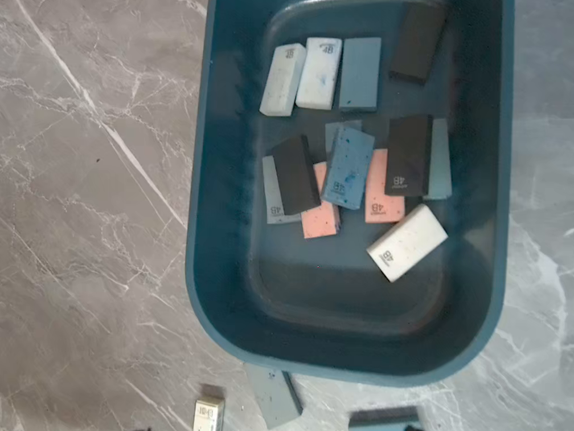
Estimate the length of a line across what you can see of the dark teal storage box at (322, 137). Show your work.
Physical span ≈ 16.3 cm
Opposite edges: (196, 132), (511, 146)
Span in the image = √((511 − 196)² + (146 − 132)²) = 315 px
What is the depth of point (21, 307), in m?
0.329
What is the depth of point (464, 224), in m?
0.224
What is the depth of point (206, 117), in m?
0.223
